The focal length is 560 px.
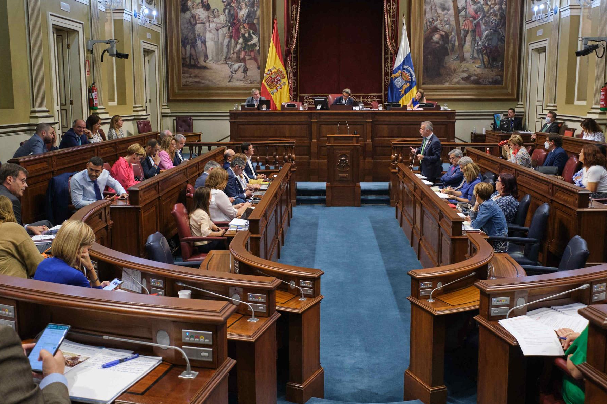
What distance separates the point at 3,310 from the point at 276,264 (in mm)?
1572

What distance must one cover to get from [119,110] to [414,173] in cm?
726

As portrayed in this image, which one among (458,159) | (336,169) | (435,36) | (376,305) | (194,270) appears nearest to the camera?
(194,270)

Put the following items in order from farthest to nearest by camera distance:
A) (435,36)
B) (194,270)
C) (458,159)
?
(435,36) > (458,159) > (194,270)

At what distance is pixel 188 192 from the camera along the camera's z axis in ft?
22.6

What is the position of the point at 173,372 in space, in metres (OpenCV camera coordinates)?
(-0.48, 0.62, 2.06)

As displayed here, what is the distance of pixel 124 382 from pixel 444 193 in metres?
5.05

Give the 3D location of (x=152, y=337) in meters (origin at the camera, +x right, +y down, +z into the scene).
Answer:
(-0.58, 0.52, 2.14)

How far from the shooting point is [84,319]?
220 centimetres

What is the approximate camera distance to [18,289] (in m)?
2.24

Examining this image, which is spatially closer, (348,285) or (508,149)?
(348,285)

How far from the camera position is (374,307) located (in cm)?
514

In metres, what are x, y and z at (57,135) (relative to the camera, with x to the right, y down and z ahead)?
(-4.26, -1.16, 9.70)

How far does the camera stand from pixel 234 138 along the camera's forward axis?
10766mm

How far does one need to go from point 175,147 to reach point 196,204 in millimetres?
3369

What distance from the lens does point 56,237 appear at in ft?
9.51

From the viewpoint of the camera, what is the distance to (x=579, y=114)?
1156 centimetres

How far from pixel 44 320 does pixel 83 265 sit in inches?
38.9

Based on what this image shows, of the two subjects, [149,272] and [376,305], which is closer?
[149,272]

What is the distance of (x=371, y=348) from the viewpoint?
4.33 meters

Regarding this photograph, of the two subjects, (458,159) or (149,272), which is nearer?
(149,272)

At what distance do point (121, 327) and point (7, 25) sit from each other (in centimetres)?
754

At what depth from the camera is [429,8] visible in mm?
14150
